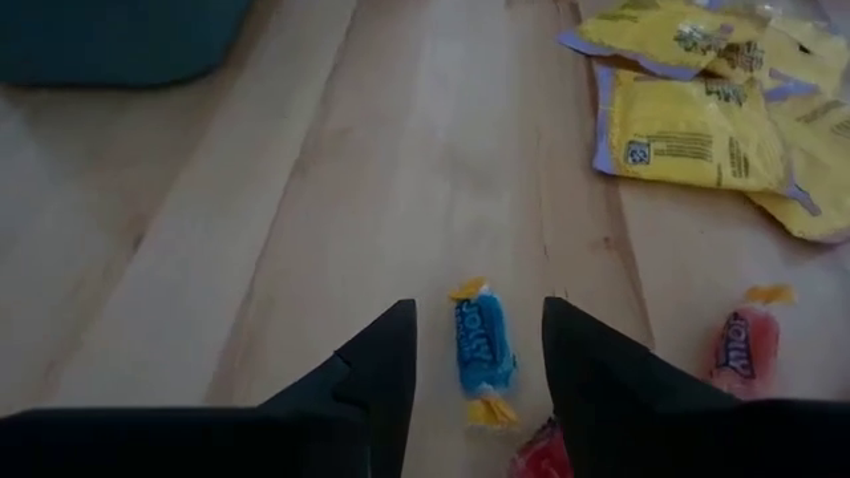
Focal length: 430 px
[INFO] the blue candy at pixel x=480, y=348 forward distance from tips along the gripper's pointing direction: 1.2 centimetres
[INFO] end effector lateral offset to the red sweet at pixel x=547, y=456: 2.1 centimetres to the right
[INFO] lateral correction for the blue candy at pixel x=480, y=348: 0.5 centimetres to the right
